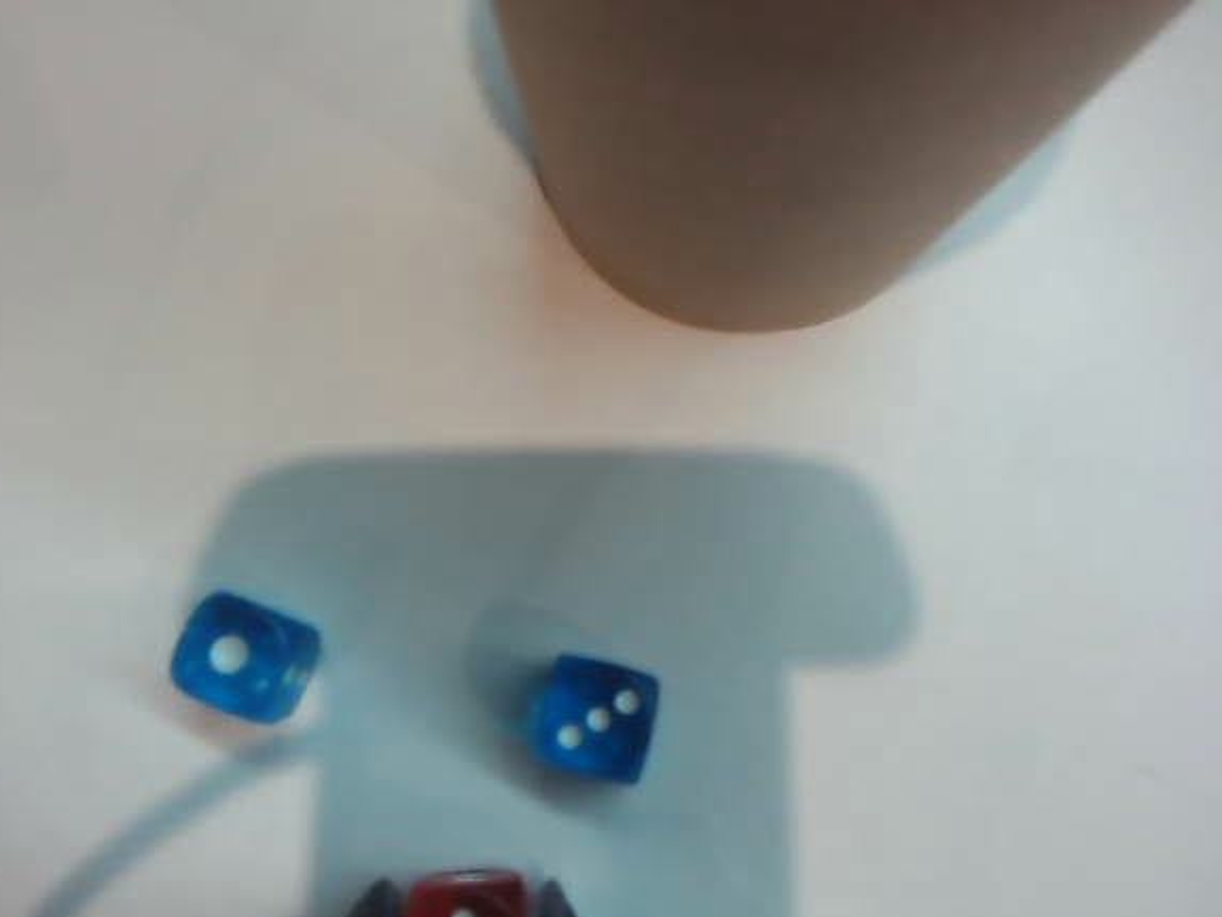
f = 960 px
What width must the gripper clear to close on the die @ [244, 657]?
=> approximately 14 millimeters
